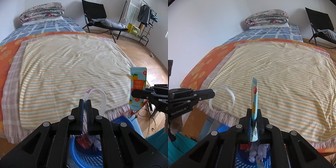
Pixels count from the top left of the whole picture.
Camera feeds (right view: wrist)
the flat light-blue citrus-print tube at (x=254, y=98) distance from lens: 8.9cm.
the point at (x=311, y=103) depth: 17.6cm.
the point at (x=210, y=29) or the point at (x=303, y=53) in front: The point at (x=303, y=53).
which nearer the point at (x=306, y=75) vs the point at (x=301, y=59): The point at (x=306, y=75).
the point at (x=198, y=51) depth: 71.9cm.
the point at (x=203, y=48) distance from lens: 76.5cm.
